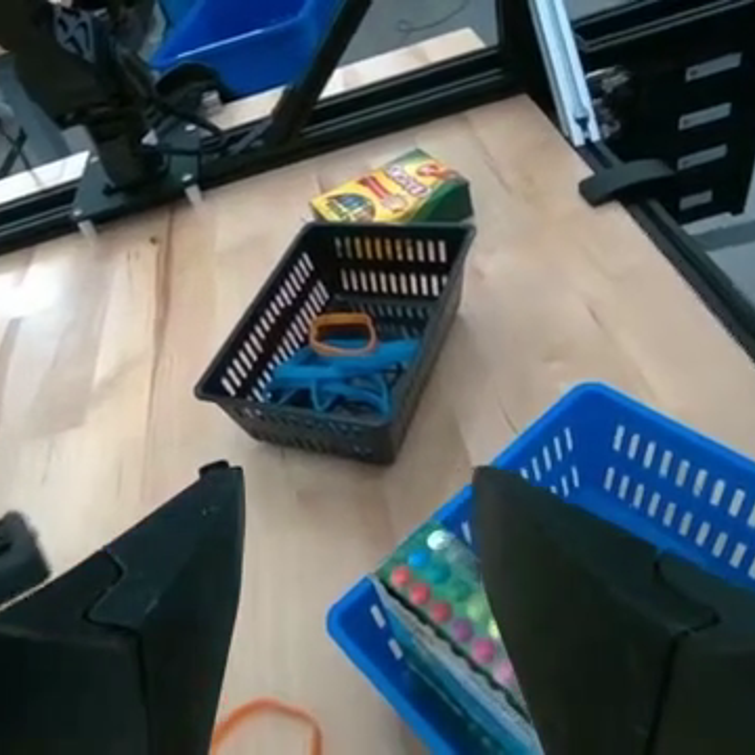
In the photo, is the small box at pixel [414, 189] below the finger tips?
no
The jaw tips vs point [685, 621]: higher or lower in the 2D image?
higher
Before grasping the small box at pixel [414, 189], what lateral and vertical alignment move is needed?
right by 2.7 inches, up by 0.8 inches
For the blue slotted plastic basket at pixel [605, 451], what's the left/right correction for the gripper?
right by 4.8 inches
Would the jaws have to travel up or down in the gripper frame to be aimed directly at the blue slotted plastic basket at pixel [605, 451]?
down
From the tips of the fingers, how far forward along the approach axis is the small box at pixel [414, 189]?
16.0 inches
